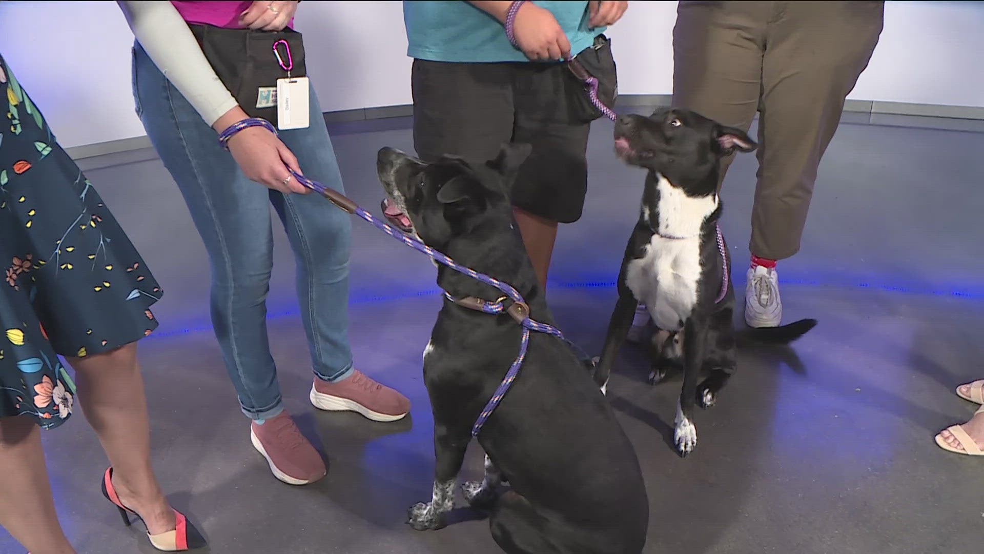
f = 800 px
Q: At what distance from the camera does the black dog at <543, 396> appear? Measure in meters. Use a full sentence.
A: From the lens, the black dog at <543, 396> is about 1.43 m away.
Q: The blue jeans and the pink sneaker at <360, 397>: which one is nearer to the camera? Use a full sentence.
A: Comparing the blue jeans with the pink sneaker at <360, 397>, the nearer to the camera is the blue jeans.
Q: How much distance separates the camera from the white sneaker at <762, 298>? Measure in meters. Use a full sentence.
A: The distance from the camera to the white sneaker at <762, 298> is 2.16 m.
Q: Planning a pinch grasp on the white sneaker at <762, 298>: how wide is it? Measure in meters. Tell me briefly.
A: The white sneaker at <762, 298> is approximately 0.09 m in width.
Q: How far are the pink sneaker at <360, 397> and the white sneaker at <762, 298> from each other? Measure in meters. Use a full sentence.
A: The distance of the pink sneaker at <360, 397> from the white sneaker at <762, 298> is about 1.10 m.
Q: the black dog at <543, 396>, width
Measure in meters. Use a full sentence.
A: Side to side, the width of the black dog at <543, 396> is about 0.27 m.
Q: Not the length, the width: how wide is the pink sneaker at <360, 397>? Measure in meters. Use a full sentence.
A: The estimated width of the pink sneaker at <360, 397> is 0.09 m.
